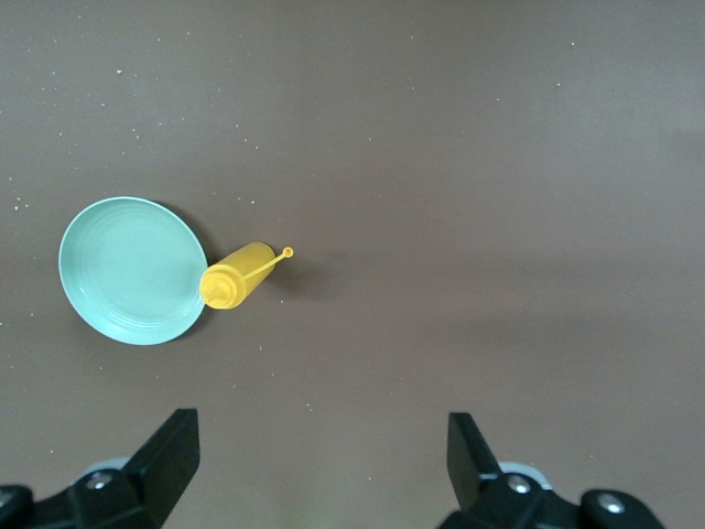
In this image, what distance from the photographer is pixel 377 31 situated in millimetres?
498

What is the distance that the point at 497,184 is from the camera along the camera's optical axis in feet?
1.74

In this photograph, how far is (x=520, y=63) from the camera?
19.66 inches

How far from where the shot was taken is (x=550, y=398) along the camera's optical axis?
59.1cm

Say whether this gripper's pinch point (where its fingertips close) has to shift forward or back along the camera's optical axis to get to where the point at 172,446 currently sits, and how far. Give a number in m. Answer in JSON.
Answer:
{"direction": "back", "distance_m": 0.036}

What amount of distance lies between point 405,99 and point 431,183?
0.10 m

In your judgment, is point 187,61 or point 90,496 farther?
point 187,61

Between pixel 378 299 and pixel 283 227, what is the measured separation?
156 millimetres

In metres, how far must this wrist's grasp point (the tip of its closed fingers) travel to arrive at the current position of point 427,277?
0.41

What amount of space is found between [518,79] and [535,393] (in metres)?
0.41

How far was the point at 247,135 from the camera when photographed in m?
0.53

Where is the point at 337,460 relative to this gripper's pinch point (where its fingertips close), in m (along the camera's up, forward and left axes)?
(-0.227, 0.464, 0.015)

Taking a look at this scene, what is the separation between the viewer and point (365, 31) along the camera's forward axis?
0.50 m

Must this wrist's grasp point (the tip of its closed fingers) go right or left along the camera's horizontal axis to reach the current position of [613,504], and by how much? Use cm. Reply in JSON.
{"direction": "right", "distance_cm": 6.8}

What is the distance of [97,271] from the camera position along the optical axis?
1.871 ft

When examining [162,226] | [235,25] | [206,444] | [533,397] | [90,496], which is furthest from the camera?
[206,444]

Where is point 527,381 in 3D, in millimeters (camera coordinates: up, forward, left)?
(-160, 587, -238)

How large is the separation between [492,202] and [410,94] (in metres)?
0.17

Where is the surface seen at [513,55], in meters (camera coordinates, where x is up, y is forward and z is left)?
(0.248, 0.498, -0.187)

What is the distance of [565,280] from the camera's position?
0.55 meters

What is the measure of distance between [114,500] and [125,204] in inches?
20.39

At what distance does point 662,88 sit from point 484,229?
26.1cm

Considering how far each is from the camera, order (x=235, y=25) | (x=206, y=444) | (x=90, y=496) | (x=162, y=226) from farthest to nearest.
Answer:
1. (x=206, y=444)
2. (x=162, y=226)
3. (x=235, y=25)
4. (x=90, y=496)

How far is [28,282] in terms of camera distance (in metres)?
0.59

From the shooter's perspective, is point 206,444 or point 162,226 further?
point 206,444

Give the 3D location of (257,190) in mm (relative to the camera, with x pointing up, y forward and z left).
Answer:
(97, 544, 125)

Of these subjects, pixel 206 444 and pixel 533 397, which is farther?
pixel 206 444
